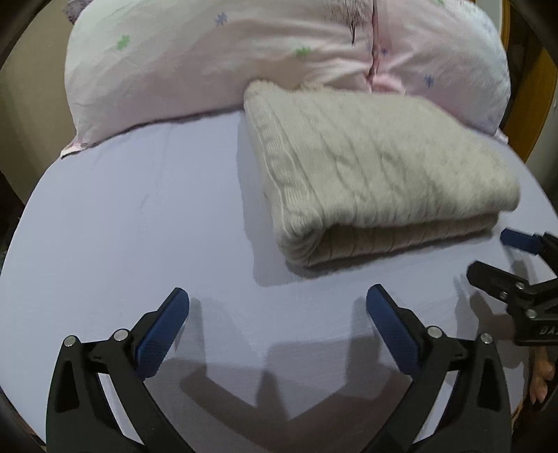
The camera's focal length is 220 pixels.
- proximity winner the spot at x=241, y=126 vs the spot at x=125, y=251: The spot at x=125, y=251
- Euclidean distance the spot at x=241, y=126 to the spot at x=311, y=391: 272 millimetres
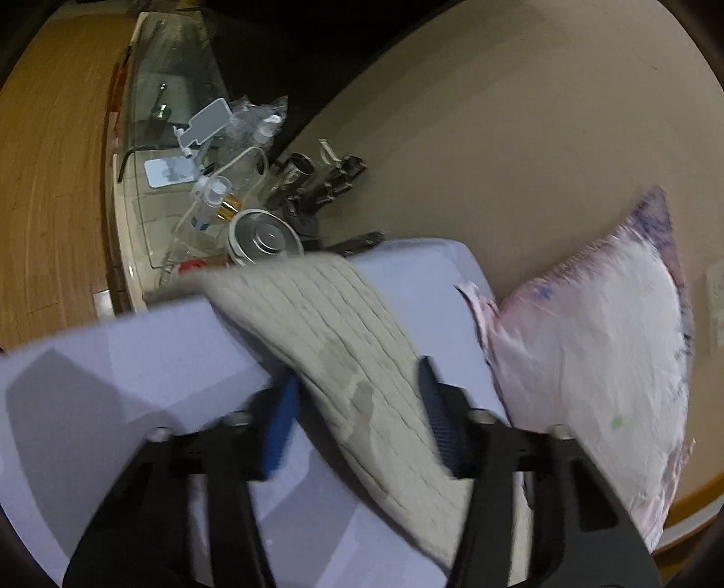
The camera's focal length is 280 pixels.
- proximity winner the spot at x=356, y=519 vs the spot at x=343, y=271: The spot at x=356, y=519
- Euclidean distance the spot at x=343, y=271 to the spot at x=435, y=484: 127 millimetres
